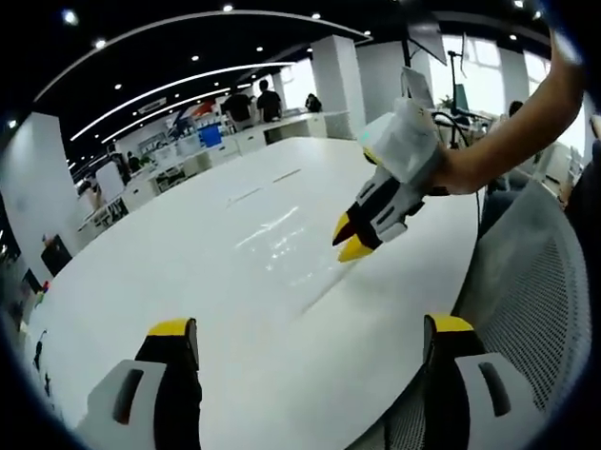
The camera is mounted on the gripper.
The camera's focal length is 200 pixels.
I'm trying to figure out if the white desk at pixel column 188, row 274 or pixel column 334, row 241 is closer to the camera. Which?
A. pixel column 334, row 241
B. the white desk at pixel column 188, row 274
A
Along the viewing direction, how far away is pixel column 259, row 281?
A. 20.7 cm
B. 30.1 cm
B
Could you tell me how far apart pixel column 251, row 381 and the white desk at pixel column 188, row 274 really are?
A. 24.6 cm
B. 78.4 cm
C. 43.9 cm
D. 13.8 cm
A
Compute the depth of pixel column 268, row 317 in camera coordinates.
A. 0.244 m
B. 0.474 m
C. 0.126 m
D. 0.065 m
A
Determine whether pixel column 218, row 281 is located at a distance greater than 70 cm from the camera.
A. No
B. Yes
A
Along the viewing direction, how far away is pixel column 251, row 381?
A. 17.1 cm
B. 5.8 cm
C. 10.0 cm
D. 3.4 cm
A
